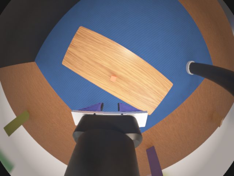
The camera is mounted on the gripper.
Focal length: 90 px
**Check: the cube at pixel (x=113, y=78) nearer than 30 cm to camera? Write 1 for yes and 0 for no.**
0

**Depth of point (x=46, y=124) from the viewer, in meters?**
1.488 m

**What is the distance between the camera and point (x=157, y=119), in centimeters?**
52.8 cm

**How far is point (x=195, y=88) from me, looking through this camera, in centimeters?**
44.9 cm

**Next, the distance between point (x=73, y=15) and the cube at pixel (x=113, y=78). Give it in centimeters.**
46.7 cm

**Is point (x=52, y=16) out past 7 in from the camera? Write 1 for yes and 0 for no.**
1

